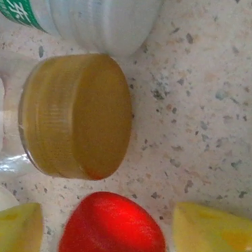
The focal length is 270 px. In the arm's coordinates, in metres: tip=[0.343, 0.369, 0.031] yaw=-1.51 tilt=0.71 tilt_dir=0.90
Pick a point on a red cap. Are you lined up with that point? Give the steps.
Red cap: at (112, 240)
Going straight down, the gripper lands at: (129, 202)
Error right in the image ≈ 0.014 m, after correcting for the viewing angle (in raw pixels, the point is left of the landing spot)
Error up in the image ≈ 0.002 m
Image right, in the arm's axes = (cos(yaw), sin(yaw)) = (cos(-1.51), sin(-1.51)) = (0.061, -0.998)
Image up, in the arm's axes = (-sin(yaw), cos(yaw)) = (0.998, 0.061)
Move = error right · image right + error up · image up = 0.014 · (0.061, -0.998) + 0.002 · (0.998, 0.061) = (0.003, -0.014) m
Goal = tip + move = (0.343, 0.369) + (0.003, -0.014) = (0.346, 0.355) m
Distance to move = √(0.003² + (-0.014)²) = 0.014 m
Lined up (within 0.02 m)? 0.014 < 0.02, so yes
